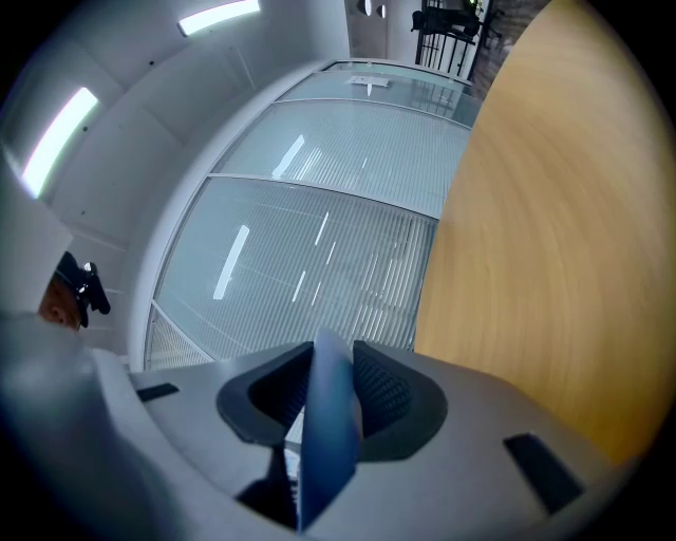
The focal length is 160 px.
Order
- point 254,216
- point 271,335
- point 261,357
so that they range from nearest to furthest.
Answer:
point 261,357
point 271,335
point 254,216

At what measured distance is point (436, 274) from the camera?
52.1 cm

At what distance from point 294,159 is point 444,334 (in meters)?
1.186

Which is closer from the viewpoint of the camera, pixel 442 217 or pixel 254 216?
pixel 442 217

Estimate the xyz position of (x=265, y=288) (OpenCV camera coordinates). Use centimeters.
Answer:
(-35.1, 11.8, 74.1)

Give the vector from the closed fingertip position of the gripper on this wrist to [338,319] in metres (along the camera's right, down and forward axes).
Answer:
(0.013, 0.185, 0.565)

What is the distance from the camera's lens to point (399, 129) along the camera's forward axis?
904mm

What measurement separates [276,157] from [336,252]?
0.821 meters

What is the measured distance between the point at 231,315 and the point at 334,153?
1.120 meters

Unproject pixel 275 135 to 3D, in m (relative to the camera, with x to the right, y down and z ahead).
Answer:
(-0.496, -1.036, 1.022)

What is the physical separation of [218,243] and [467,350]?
1.196 metres

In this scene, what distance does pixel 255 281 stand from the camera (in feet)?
2.481

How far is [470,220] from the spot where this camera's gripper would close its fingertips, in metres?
0.495

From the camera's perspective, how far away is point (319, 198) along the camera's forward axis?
82.2 centimetres

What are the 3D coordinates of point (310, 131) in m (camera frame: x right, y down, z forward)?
(-0.202, -1.001, 0.980)

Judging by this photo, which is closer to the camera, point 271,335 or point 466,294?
point 466,294

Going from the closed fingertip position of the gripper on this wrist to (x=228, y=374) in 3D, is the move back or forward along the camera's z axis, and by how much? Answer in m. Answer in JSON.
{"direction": "back", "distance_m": 0.056}

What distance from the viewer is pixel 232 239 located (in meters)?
0.832

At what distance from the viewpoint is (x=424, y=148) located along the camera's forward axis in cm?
84.0

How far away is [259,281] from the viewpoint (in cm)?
75.4

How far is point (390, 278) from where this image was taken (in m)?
0.688

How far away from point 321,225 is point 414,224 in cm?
46.6

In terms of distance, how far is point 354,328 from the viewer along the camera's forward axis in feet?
2.154

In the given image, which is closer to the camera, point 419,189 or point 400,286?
point 400,286

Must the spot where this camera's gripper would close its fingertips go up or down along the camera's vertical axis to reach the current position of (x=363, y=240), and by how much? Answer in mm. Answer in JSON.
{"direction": "up", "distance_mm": 170}

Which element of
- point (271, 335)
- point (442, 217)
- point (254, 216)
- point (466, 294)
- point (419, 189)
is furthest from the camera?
point (254, 216)

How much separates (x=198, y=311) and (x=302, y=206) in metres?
0.882
